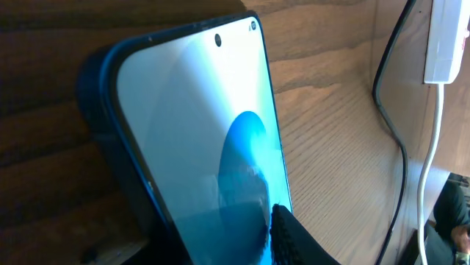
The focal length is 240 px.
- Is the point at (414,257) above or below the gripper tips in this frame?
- Below.
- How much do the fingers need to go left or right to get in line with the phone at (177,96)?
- Left by 1.5 centimetres.
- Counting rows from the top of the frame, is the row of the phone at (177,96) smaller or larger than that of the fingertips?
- Smaller.
